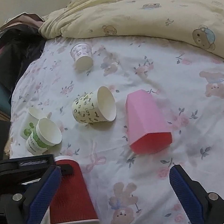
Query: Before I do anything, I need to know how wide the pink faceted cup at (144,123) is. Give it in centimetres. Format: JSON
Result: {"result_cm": 6}
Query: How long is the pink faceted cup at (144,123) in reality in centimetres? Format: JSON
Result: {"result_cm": 11}
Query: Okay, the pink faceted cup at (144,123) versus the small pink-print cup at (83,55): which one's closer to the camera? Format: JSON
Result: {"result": "pink faceted cup"}
